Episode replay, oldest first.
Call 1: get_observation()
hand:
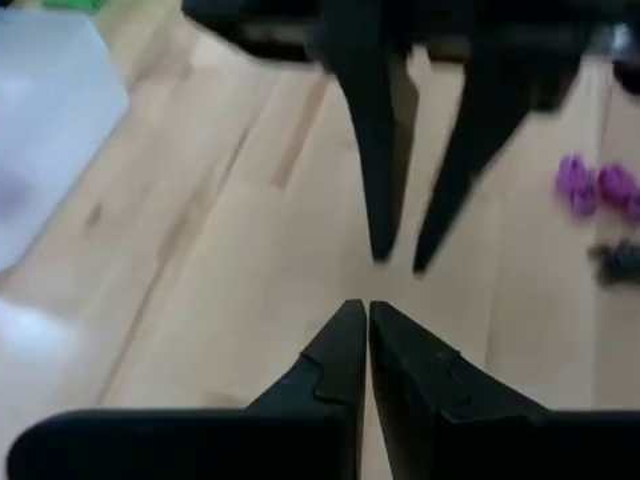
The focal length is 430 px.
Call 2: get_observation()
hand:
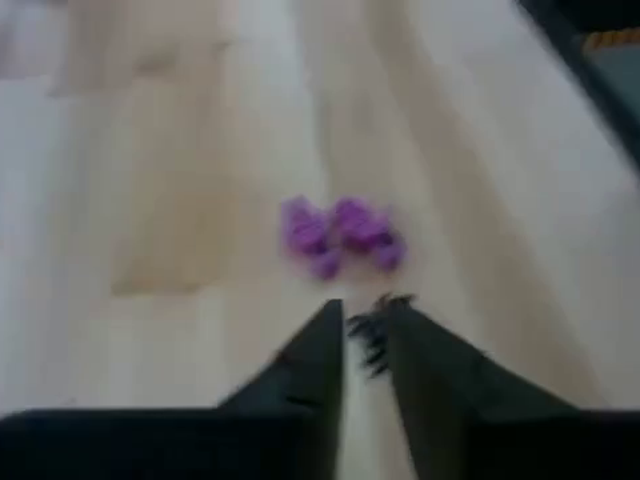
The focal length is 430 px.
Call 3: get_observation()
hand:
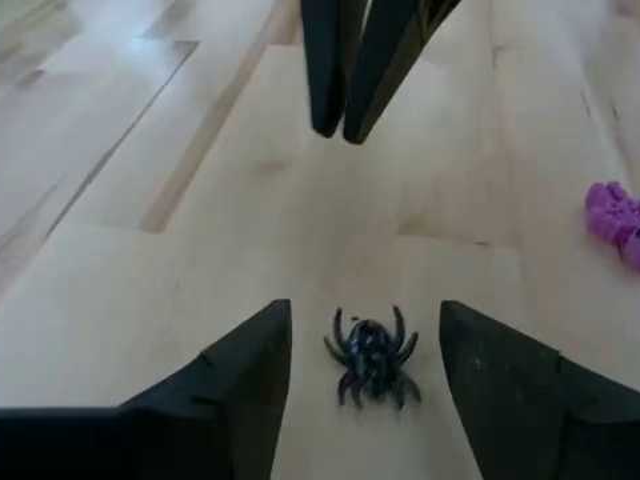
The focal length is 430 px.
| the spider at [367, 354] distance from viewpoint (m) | 0.125 |
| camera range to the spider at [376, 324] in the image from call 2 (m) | 0.154 |
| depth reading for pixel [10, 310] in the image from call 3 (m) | 0.144 |
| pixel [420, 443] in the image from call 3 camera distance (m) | 0.110 |
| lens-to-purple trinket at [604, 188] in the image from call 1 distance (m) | 0.223 |
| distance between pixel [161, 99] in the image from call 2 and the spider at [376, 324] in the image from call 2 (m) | 0.161 |
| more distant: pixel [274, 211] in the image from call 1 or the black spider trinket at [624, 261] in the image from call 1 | pixel [274, 211] in the image from call 1 |
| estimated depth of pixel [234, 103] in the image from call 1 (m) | 0.326 |
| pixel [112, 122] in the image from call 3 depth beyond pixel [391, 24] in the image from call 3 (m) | 0.109 |
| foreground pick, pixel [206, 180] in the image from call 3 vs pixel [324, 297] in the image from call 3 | pixel [324, 297] in the image from call 3 |
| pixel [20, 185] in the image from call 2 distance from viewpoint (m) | 0.194 |
